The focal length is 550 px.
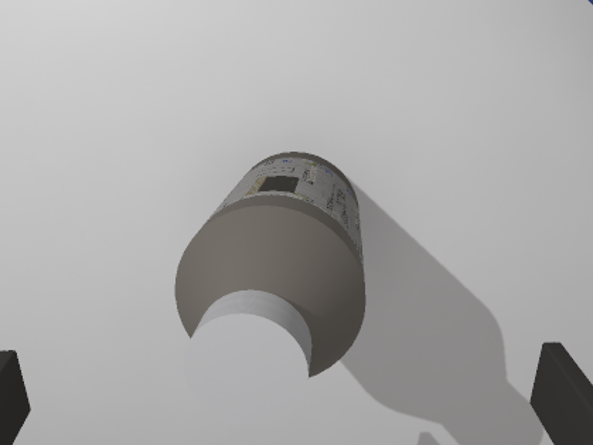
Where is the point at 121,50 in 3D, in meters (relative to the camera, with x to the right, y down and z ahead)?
(-0.079, -0.077, 0.240)

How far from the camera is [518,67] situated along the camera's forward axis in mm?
228

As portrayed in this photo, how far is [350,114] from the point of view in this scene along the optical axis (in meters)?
0.240

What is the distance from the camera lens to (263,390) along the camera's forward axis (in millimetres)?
132

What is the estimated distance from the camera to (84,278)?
275 millimetres

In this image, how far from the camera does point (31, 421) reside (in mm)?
305

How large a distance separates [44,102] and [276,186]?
13.8 centimetres

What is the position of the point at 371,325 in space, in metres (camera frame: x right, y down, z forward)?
(0.036, 0.049, 0.269)

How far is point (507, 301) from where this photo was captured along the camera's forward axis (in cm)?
25.9

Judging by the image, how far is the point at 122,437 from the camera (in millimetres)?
302

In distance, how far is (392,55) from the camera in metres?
0.231
